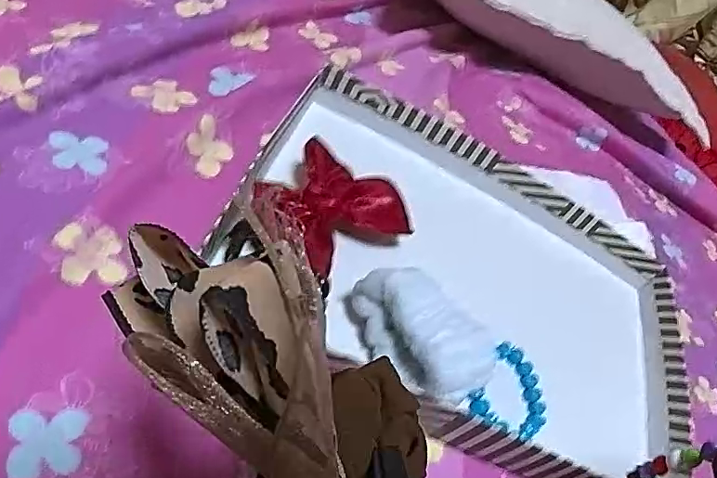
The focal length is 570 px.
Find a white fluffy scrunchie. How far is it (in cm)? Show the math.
Location: (417, 334)
Opposite edges: (360, 279), (478, 390)
Size in pixels = sqrt((478 - 360)**2 + (390 - 279)**2) = 162 px
Actual size ~ 8.3 cm
Depth = focal length * actual size / size in pixels = 570 * 8.3 / 162 = 29.2 cm
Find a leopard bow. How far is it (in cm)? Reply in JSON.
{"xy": [234, 361], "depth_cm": 10.2}
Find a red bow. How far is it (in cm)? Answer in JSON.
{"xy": [348, 199], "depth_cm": 33.9}
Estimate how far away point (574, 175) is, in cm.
52.1
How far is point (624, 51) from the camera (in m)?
0.52
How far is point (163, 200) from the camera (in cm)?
31.3
